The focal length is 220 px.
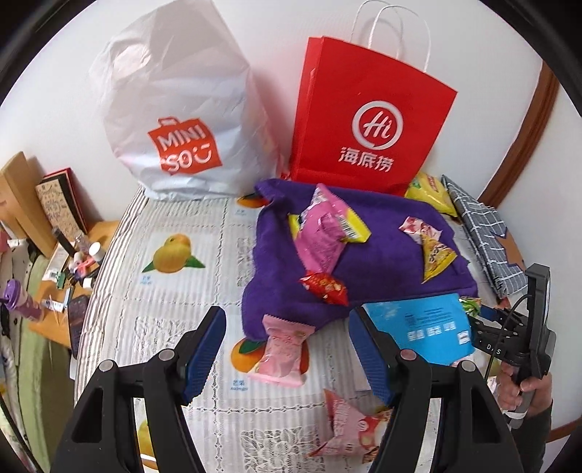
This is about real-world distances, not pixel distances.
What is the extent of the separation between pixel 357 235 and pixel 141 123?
312 mm

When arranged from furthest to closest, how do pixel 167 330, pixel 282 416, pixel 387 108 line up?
pixel 387 108
pixel 167 330
pixel 282 416

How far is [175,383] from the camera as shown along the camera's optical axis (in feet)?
0.20

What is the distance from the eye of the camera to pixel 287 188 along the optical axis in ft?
1.11

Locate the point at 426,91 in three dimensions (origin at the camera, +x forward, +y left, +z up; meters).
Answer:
(0.217, -0.206, 0.239)

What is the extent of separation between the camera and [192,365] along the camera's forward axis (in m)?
0.07

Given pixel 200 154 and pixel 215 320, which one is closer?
pixel 215 320

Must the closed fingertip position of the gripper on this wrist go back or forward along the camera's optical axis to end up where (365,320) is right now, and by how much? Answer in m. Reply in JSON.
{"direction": "back", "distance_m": 0.035}

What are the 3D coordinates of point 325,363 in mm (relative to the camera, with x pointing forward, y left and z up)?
(219, -41, -119)

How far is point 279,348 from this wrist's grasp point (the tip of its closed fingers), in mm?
88

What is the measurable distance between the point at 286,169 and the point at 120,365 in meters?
0.42

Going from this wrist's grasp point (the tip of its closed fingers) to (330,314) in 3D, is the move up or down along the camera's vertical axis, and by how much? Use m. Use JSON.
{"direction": "down", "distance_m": 0.028}

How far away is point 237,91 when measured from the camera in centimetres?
20.8

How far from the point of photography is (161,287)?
24.3 centimetres

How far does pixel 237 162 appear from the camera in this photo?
0.943 feet

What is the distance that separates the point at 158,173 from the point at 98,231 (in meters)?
0.41

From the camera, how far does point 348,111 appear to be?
266 millimetres

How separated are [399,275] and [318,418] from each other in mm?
228

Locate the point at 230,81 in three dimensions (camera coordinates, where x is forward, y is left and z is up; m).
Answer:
(0.195, 0.064, 0.197)

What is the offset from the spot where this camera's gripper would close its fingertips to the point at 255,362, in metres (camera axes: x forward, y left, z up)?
(0.080, 0.032, -0.078)

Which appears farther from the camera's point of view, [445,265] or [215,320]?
[445,265]

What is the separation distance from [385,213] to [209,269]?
0.31 m

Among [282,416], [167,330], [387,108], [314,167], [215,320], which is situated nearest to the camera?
[215,320]

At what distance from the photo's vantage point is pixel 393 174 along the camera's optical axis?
1.141 ft

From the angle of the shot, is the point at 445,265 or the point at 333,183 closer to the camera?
the point at 445,265

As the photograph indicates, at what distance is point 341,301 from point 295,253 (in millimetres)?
94

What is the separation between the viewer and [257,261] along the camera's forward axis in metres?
0.25
